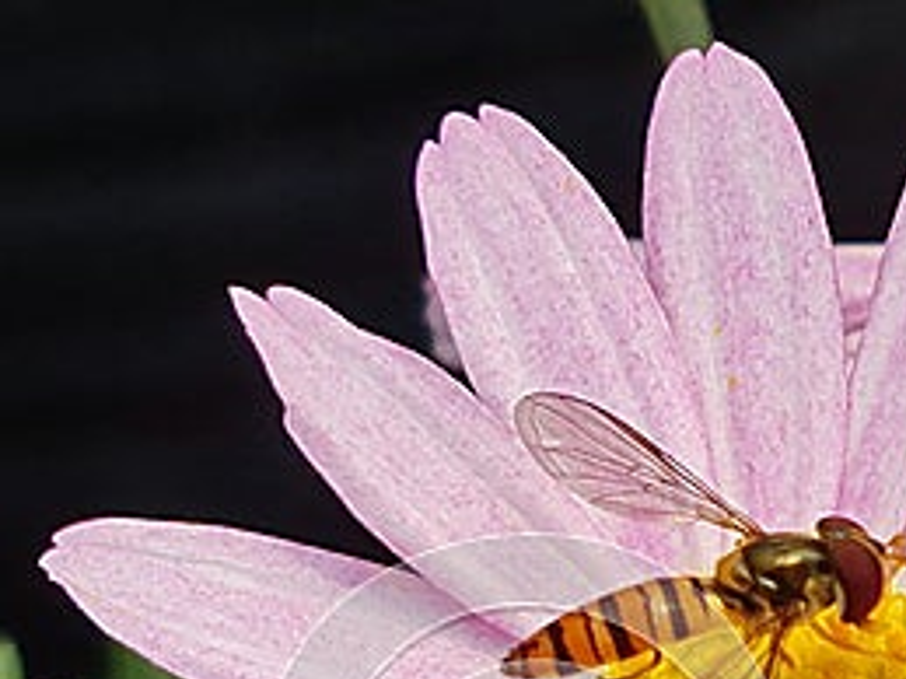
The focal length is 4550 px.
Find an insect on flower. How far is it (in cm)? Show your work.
Pixel: (683, 600)
Edge pixels: (526, 446), (869, 614)
Span in the image = √((869 - 526)² + (614 - 446)²) = 382 px
Actual span ≈ 1.0 cm
Depth = focal length · actual span / span in the image = 4550 · 1.0 / 382 = 11.9 cm
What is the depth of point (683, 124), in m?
0.12
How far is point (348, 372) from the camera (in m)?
0.12
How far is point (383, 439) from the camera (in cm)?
12.4
